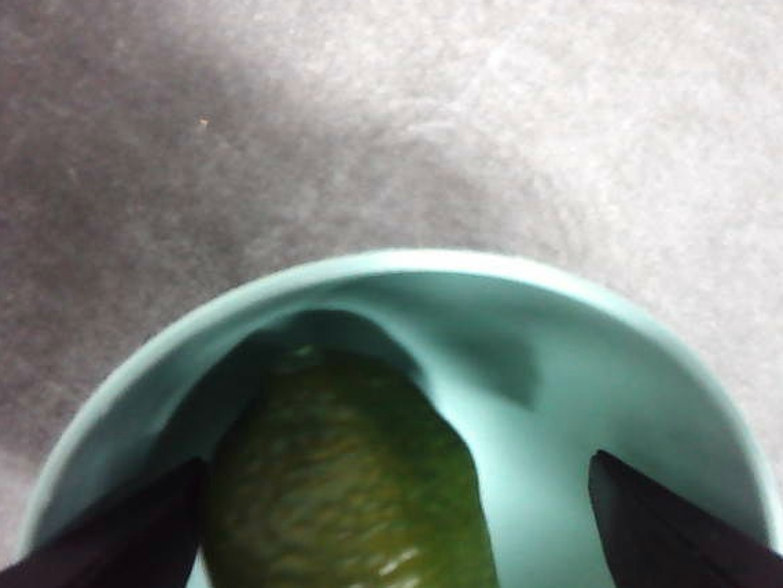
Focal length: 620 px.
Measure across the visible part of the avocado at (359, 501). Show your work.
Physical span ≈ 4.5 cm
Edge pixels: (205, 501), (478, 501)
Span in the image = 478 - 205 = 273 px
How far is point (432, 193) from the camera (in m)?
0.146
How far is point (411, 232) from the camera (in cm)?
14.7
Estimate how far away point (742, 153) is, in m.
0.156
